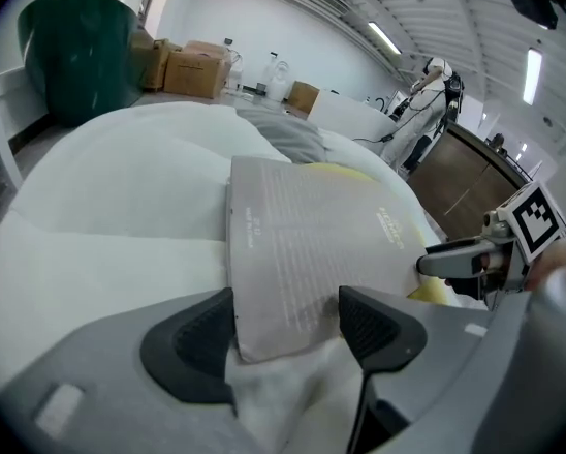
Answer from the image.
| the point at (271, 153) depth value | 28cm. |
| greater camera distance (the point at (193, 87), the point at (237, 134)) | The point at (193, 87). |
| line length the point at (310, 133) to the point at (354, 272) | 44cm. |
